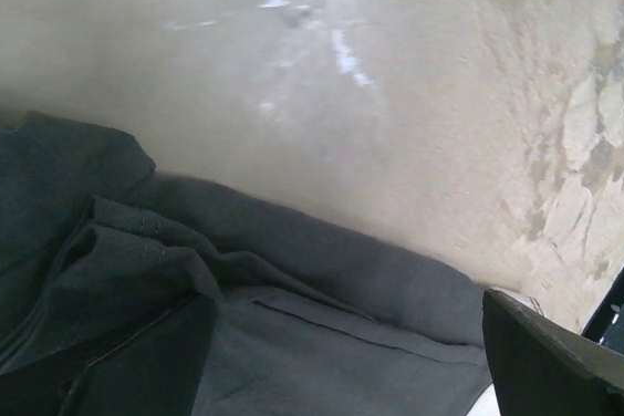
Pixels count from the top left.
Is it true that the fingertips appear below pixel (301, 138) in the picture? yes
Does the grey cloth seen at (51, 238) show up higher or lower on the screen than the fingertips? higher
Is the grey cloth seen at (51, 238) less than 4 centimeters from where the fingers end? no
